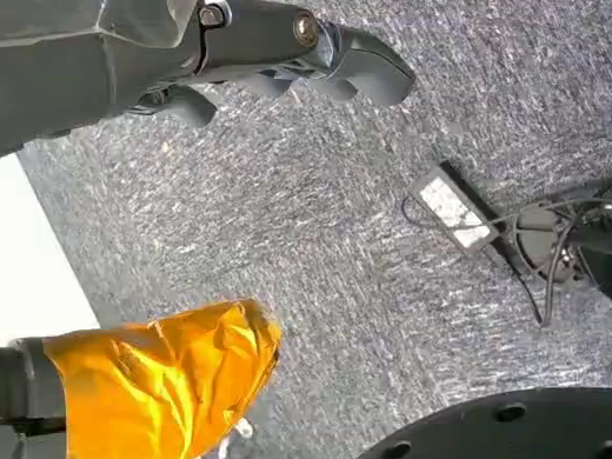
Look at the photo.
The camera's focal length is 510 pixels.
* **the point at <565, 135> depth (from camera):** 56.4 cm
* **the point at <152, 212> z-depth:** 103.8 cm
* **camera depth of the point at <120, 273>:** 117.3 cm
* **deeper object, the point at <291, 219> vs the point at <573, 155>:** The point at <291, 219>
* **depth order the point at <41, 215> vs the point at <543, 450> - farther:** The point at <41, 215>
